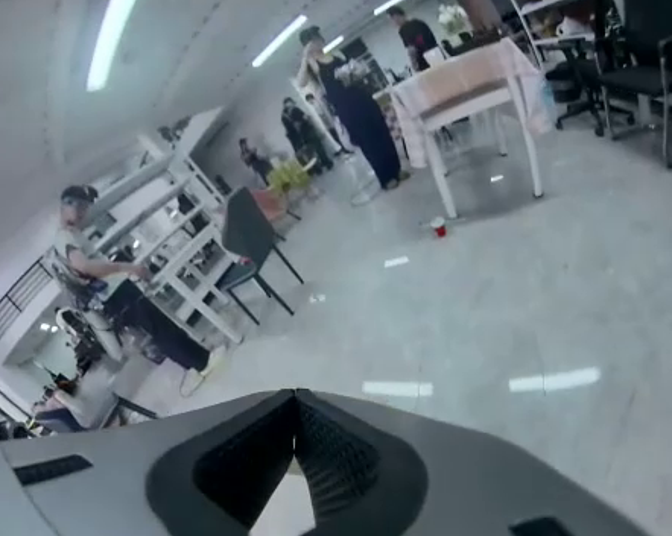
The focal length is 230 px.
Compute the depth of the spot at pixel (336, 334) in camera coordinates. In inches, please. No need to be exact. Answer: 44 inches
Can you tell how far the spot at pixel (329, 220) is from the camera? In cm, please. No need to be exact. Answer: 240 centimetres
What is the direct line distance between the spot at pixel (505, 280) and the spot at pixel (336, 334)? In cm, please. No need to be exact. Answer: 78 centimetres
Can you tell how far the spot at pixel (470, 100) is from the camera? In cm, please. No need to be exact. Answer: 88 centimetres
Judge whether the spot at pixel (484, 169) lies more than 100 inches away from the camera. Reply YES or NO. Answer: NO
